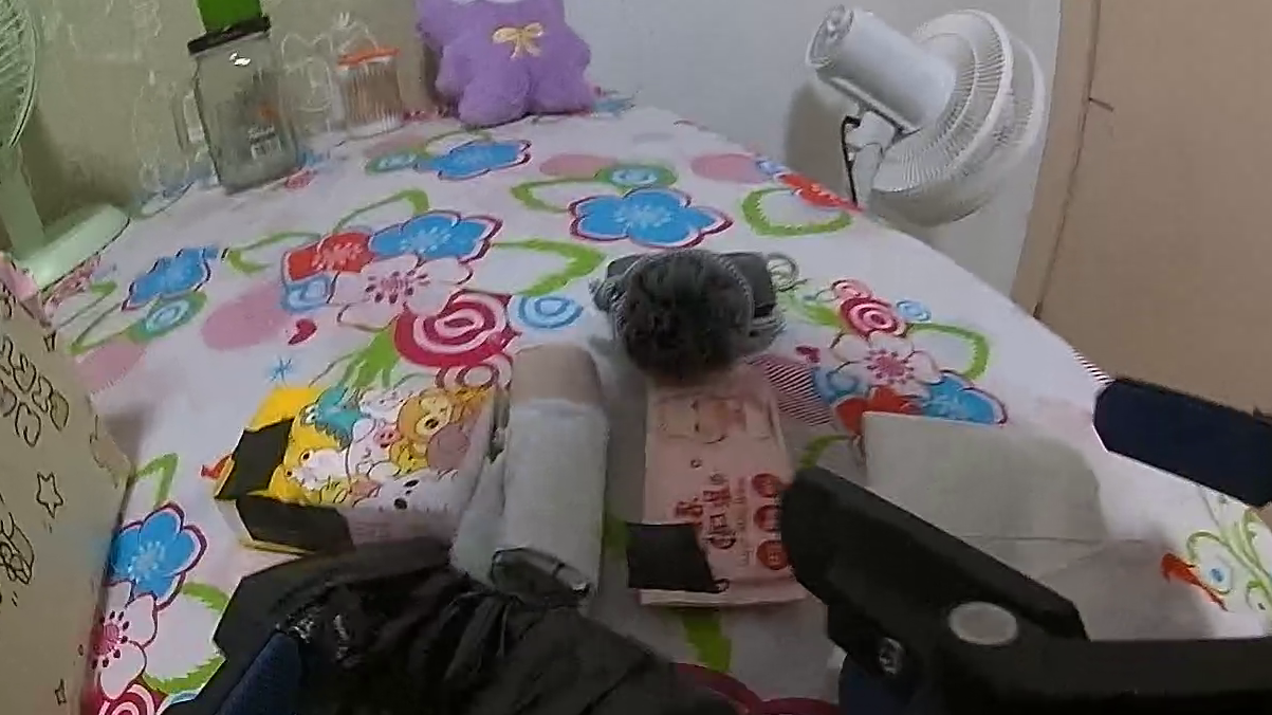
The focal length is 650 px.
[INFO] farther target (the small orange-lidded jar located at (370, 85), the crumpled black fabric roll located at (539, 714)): small orange-lidded jar
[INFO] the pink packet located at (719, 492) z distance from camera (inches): 6
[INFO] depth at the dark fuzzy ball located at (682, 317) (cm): 18
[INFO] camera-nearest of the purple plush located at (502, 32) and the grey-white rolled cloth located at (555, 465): grey-white rolled cloth
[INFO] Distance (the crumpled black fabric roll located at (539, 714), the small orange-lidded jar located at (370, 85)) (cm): 56
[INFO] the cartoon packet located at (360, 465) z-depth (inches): 6
